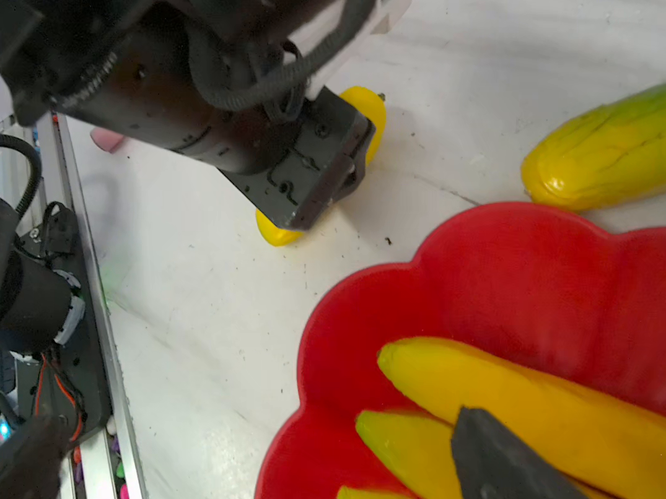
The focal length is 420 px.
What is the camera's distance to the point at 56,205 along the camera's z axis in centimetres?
37.1

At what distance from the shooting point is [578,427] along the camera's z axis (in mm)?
199

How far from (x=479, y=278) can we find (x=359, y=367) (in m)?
0.076

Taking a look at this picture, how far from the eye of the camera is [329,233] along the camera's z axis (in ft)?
0.983

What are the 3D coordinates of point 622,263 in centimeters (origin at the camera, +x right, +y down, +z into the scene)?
(12.6, 0.3, 21.8)

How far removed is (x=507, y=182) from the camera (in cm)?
28.8

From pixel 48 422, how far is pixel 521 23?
378 mm

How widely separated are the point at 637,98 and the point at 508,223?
99 mm

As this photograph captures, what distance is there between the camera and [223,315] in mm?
292

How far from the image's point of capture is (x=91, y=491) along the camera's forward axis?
0.267 meters

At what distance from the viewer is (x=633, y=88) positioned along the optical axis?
295 mm

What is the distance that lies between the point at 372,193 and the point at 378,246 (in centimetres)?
3.8

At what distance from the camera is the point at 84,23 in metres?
0.104

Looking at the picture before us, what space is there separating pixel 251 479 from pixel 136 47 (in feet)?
0.742

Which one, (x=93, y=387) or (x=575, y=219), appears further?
(x=93, y=387)

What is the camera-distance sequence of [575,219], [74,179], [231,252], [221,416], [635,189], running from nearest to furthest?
[575,219] < [635,189] < [221,416] < [231,252] < [74,179]

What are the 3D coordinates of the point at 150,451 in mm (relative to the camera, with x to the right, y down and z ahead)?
(-118, 120, 267)

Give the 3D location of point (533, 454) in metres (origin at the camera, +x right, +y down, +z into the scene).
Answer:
(0.034, 0.033, 0.088)

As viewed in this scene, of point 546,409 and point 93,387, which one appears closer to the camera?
point 546,409

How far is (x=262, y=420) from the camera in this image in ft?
0.858

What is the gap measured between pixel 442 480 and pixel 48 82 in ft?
0.650

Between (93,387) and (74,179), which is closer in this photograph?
(93,387)

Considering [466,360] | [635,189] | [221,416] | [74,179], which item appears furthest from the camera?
[74,179]
